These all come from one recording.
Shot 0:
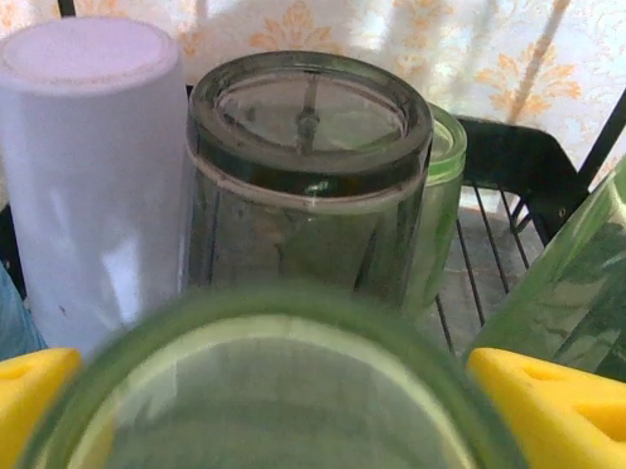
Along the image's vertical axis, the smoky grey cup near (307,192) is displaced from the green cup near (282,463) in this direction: up.
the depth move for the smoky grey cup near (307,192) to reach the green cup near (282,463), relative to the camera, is closer
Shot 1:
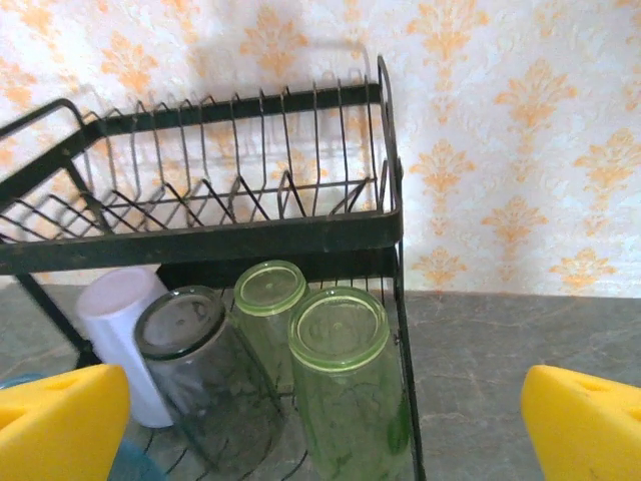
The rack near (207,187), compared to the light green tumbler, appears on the left side in the image.
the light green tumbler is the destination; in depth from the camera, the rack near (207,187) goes closer
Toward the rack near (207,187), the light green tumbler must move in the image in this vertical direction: up.
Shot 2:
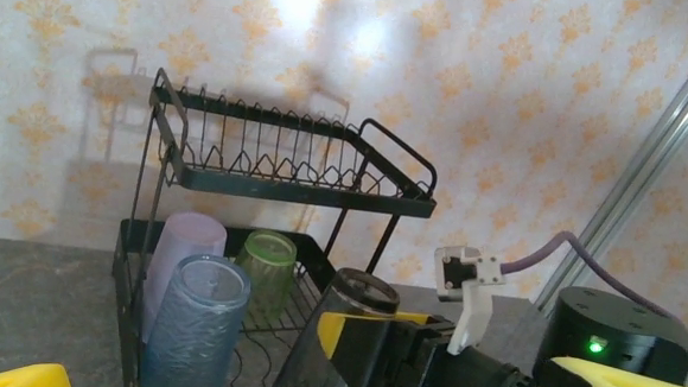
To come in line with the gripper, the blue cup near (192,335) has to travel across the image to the right.
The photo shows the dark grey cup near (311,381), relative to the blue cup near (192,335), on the right.
